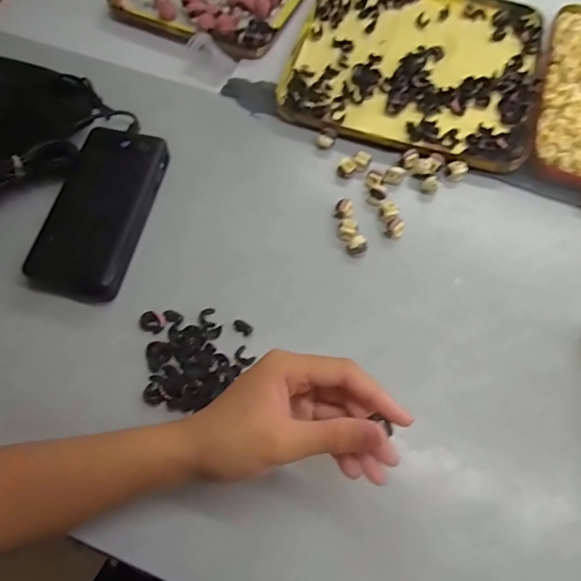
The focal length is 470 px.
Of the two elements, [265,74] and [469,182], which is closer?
[469,182]

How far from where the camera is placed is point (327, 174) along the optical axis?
43.1 centimetres

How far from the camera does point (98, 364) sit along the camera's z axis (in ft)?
1.13

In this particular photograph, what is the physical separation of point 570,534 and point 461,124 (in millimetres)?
355

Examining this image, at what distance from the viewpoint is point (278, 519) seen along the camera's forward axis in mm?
300

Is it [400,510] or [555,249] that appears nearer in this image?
[400,510]

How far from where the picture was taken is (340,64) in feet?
1.62

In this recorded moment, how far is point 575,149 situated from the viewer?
0.43 meters

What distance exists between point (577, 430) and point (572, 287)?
4.71 inches

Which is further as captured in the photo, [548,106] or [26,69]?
[548,106]

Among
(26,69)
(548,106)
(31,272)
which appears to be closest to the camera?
(31,272)

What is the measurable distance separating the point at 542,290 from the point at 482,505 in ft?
0.59

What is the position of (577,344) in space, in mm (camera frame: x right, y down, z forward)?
(217, 42, 371)

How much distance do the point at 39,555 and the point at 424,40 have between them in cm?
75.9

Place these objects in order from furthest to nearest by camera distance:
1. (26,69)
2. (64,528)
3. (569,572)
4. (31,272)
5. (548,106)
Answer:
1. (548,106)
2. (26,69)
3. (31,272)
4. (569,572)
5. (64,528)

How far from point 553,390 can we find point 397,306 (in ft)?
0.41

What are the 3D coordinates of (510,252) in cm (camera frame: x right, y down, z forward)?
(18.7, -3.2, 41.4)

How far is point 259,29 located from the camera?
1.606ft

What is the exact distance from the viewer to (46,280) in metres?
0.36

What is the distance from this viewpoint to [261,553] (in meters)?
0.29

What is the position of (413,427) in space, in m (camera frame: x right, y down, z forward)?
(0.086, 0.097, 0.338)

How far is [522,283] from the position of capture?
397 mm

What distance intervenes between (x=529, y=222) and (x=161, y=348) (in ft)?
1.10
